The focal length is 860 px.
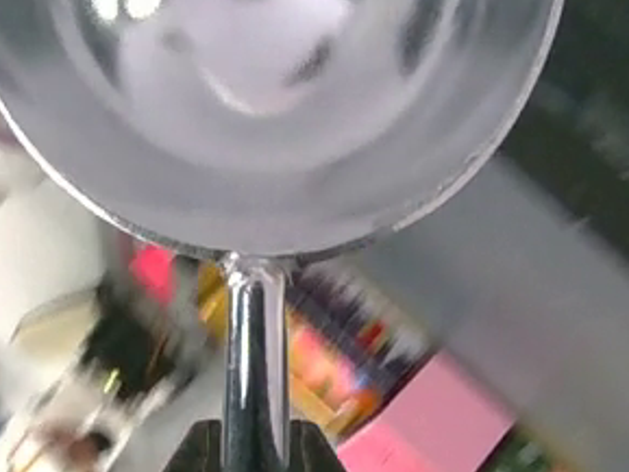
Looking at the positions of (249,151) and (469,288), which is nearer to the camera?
(249,151)

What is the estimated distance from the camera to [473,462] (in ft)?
1.864

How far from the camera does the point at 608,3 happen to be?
0.324 meters

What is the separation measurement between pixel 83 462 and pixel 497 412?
59.7cm

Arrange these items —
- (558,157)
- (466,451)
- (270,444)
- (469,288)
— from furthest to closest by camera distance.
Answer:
(466,451) → (469,288) → (558,157) → (270,444)

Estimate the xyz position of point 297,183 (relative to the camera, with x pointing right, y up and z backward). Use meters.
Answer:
(-0.003, 0.007, -0.122)

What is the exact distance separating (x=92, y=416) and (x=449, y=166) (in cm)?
98.1

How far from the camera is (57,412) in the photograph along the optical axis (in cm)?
102.4

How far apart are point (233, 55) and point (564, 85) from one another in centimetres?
26.9

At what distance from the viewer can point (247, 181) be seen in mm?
121

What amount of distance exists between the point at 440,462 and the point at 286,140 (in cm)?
47.9

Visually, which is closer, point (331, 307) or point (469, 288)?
point (469, 288)

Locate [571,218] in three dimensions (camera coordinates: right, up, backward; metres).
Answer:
(0.120, 0.007, -0.410)

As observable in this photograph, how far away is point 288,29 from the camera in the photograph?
119 mm

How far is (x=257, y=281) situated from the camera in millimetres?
120

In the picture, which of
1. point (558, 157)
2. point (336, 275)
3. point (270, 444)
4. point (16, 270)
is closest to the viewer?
point (270, 444)

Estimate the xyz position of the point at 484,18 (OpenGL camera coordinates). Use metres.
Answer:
(0.023, 0.029, -0.121)

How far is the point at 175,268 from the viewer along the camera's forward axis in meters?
0.813

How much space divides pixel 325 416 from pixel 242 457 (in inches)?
25.17

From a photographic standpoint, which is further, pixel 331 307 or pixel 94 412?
pixel 94 412

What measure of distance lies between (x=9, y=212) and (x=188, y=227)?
2.358 meters

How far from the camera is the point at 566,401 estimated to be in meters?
0.528

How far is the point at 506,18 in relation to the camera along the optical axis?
0.122 meters
